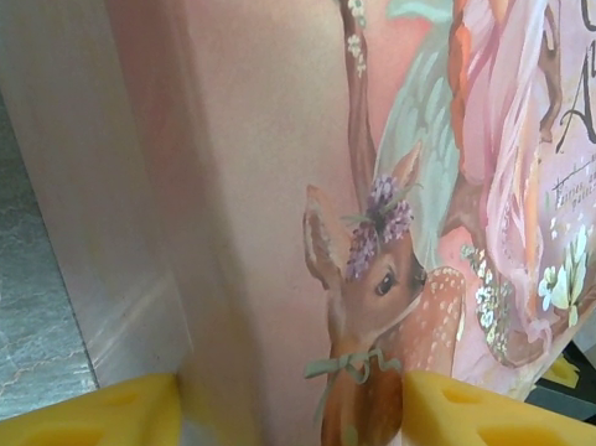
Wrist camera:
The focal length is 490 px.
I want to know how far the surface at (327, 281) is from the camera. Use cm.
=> I'd estimate 7.2 centimetres.
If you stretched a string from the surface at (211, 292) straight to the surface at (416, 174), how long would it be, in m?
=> Best guess: 0.040 metres.
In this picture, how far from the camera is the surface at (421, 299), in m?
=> The surface at (421, 299) sits about 0.091 metres away.
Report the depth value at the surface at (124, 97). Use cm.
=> Around 6.5 centimetres.
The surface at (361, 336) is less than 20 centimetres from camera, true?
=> Yes
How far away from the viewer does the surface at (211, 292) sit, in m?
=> The depth is 0.066 metres.
